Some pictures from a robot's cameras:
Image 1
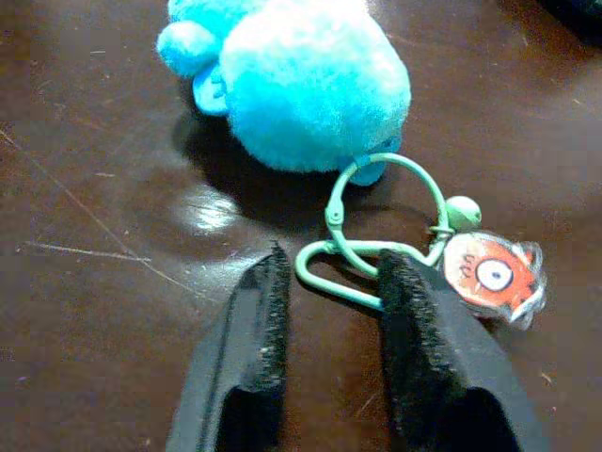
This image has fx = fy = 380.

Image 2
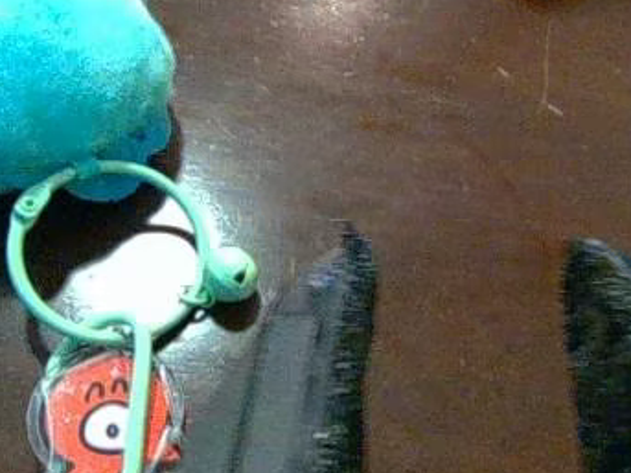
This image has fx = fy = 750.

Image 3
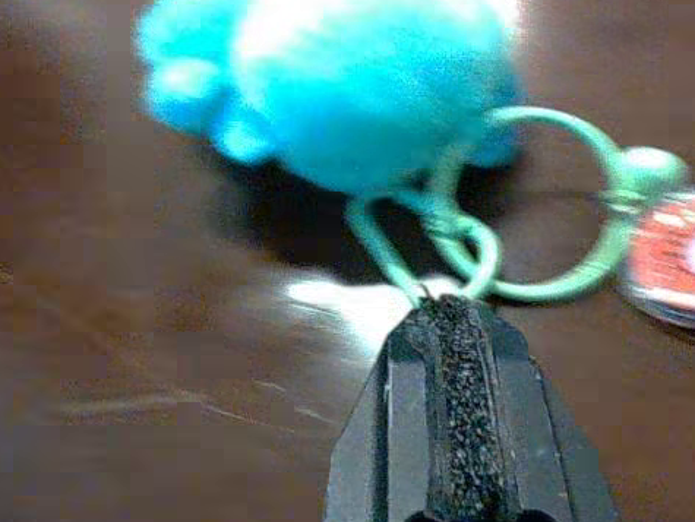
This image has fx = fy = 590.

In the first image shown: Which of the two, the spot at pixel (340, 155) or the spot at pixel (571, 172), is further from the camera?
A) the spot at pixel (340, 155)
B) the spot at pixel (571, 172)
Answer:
B) the spot at pixel (571, 172)
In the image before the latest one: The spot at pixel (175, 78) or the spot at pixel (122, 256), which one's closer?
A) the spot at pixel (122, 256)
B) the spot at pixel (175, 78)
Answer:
A) the spot at pixel (122, 256)
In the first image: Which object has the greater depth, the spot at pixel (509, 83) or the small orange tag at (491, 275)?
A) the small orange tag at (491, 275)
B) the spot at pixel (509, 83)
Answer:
B) the spot at pixel (509, 83)
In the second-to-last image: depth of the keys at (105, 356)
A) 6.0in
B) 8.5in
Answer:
A) 6.0in
